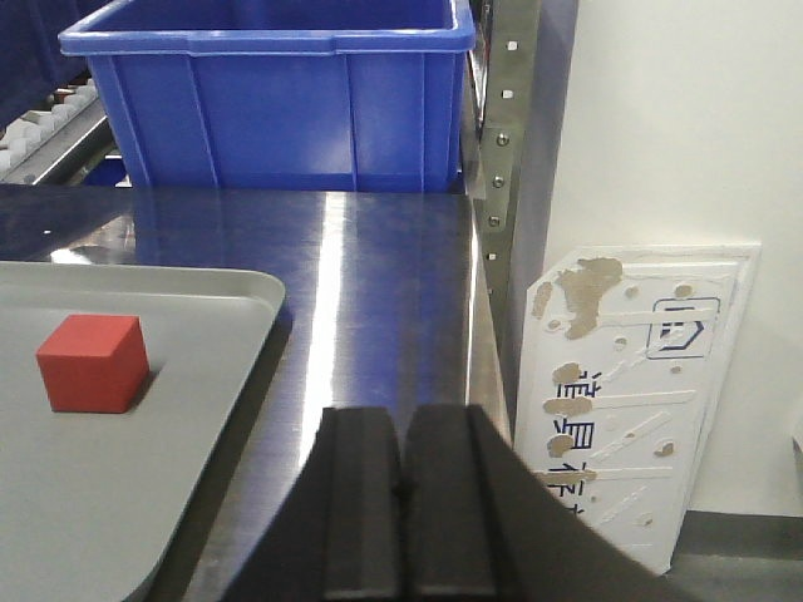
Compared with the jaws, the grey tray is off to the left.
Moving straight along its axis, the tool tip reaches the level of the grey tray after 12.9 cm.
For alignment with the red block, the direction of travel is left.
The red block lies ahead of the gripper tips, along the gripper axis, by 16.8 cm.
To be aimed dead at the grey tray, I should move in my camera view down.
